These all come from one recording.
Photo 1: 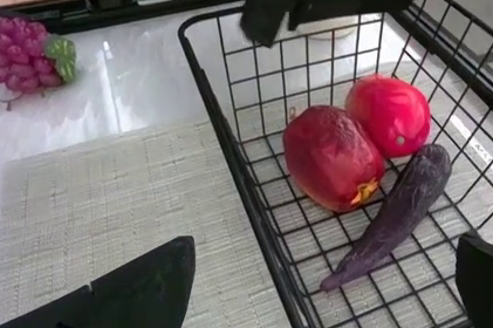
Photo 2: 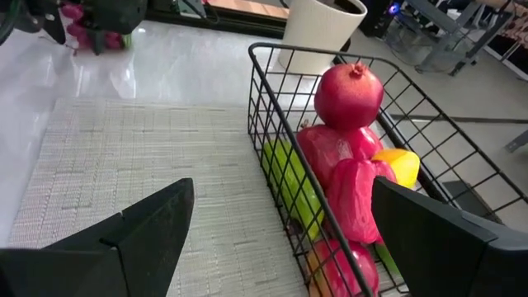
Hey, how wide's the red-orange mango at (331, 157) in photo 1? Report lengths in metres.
Best guess: 0.067 metres.
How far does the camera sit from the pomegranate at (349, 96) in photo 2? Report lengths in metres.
Approximately 0.295 metres.
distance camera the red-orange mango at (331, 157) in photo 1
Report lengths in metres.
Maybe 0.292 metres.
